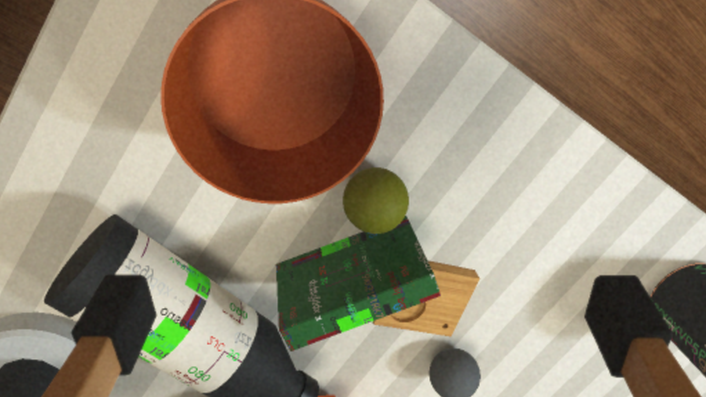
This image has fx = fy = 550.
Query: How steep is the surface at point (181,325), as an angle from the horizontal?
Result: Approx. 31°
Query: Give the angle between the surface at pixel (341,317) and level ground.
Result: Approx. 1°
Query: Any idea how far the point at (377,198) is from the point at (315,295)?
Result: Approx. 7cm
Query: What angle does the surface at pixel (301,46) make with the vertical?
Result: Approx. 90°
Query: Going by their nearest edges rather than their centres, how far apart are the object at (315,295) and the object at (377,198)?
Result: Approx. 1cm
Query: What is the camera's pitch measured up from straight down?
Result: Approx. 29°
